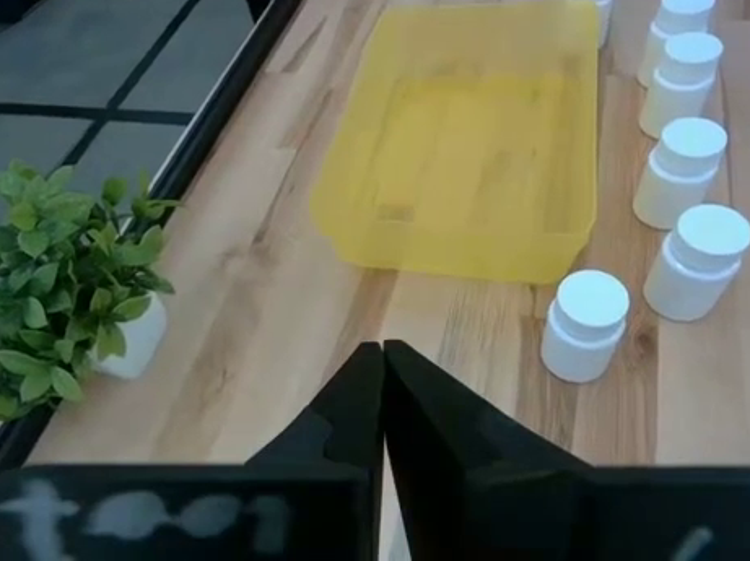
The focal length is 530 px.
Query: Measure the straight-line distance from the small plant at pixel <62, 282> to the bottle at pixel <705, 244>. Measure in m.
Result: 0.369 metres
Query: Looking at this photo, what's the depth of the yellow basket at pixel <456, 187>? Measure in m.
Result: 0.435 metres
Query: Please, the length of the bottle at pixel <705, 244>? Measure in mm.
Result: 75 millimetres
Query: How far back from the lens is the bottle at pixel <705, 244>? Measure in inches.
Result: 11.1 inches
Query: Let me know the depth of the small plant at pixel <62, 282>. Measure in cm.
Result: 31.9 centimetres
